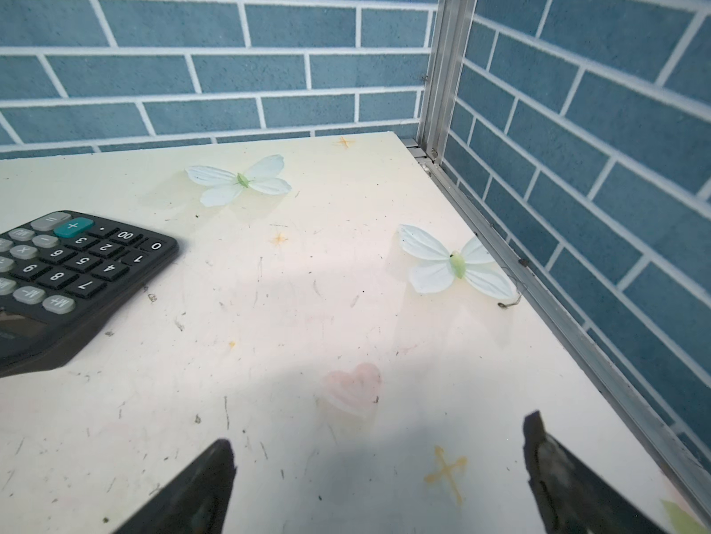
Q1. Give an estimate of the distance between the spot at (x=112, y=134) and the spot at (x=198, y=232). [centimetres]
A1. About 20.1 cm apart.

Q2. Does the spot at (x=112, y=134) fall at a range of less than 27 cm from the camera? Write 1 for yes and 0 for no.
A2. 0

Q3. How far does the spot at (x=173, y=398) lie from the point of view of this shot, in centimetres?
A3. Depth: 18.2 cm.

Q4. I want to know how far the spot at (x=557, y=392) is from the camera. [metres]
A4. Around 0.186 m.

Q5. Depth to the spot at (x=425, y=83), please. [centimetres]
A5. The depth is 42.7 cm.

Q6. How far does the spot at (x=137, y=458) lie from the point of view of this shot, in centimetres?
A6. Its depth is about 16.1 cm.

